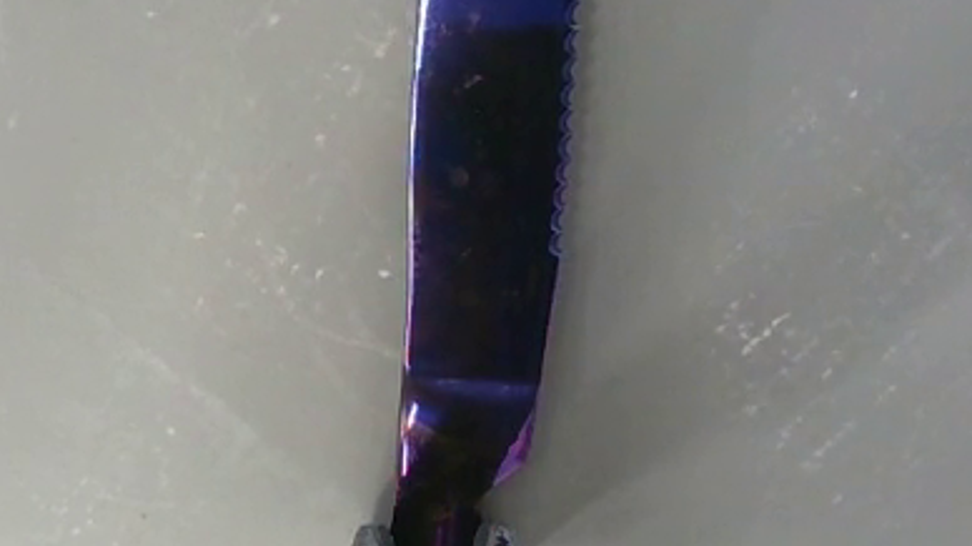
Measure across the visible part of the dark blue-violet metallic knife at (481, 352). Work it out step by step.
Actual span ≈ 1.8 cm
Edge pixels: (405, 349), (542, 356)
Span in pixels = √((542 − 405)² + (356 − 349)²) = 137 px
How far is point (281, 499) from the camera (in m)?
0.152
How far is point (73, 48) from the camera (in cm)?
12.4
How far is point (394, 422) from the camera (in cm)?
14.3
